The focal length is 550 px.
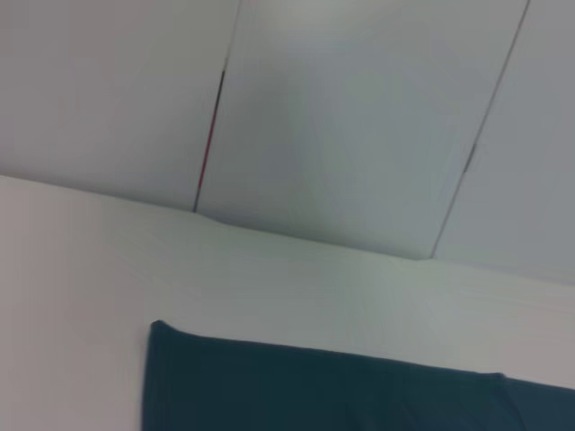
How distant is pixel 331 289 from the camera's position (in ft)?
2.341

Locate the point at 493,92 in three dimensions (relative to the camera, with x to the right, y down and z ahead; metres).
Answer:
(0.318, -0.190, 0.829)

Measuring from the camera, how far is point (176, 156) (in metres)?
0.803

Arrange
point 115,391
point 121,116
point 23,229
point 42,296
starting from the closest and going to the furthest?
1. point 115,391
2. point 42,296
3. point 23,229
4. point 121,116

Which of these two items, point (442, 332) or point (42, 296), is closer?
point (42, 296)

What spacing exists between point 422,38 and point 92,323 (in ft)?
1.922

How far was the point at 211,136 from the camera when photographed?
799 millimetres

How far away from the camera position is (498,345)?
68.9 cm

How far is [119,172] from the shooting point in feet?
2.631

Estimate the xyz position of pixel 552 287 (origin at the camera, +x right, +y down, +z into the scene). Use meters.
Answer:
(0.465, 0.118, 0.951)

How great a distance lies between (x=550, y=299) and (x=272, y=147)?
0.513m

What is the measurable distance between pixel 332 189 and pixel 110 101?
0.349 metres

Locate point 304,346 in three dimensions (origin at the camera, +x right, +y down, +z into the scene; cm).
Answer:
(2.3, 13.2, 57.0)

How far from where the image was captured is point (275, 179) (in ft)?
2.735

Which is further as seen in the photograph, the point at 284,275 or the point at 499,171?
the point at 499,171

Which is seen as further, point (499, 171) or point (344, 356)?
point (499, 171)

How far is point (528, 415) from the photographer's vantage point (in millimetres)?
556

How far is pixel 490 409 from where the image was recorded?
0.549 metres

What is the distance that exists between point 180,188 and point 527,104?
1.784ft

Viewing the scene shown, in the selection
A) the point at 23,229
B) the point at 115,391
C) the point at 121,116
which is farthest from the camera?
the point at 121,116

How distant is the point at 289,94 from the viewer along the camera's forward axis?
79.0 centimetres

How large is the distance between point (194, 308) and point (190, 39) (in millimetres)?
378

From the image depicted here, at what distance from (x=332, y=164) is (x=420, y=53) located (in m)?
0.201
